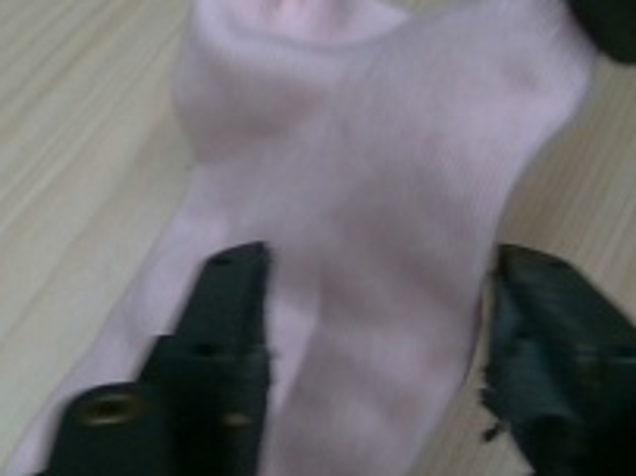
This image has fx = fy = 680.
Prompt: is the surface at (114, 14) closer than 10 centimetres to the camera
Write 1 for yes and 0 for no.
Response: 0

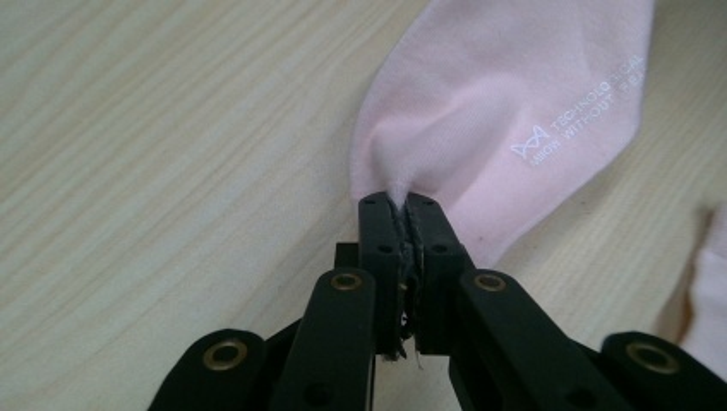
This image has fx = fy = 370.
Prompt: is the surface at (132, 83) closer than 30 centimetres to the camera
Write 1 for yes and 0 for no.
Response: 1

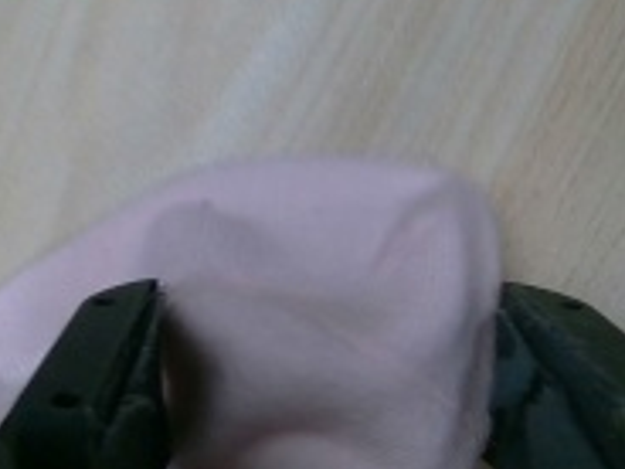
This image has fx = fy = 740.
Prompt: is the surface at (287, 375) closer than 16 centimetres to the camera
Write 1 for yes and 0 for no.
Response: 1

